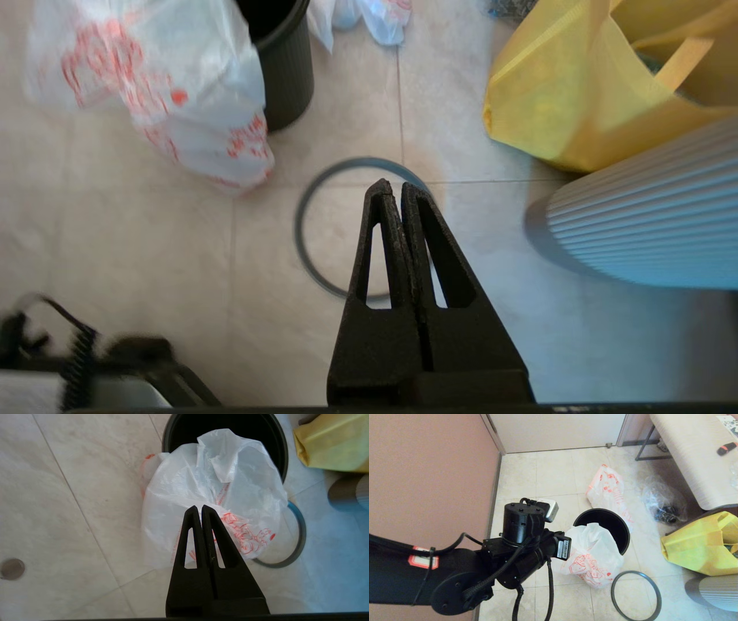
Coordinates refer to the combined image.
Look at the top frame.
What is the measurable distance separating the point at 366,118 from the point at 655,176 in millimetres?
458

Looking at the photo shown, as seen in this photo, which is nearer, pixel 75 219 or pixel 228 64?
pixel 228 64

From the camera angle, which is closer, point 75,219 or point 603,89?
point 603,89

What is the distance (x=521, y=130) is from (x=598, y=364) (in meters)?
0.420

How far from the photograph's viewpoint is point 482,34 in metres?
0.730

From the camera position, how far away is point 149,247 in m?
0.640

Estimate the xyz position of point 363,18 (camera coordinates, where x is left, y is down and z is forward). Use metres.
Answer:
(0.014, -0.369, 0.718)

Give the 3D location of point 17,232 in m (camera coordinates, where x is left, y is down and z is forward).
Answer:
(0.616, 0.043, 0.636)

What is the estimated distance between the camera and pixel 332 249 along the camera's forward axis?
648mm

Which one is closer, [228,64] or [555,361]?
[228,64]

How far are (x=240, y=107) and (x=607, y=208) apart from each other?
0.450 m

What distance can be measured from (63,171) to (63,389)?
469 millimetres

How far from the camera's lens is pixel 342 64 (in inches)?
27.94

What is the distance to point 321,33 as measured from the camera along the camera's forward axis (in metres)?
0.628

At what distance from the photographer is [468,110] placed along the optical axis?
0.700 m

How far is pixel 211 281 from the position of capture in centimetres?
63.4

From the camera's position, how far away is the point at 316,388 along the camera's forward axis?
1.993 ft
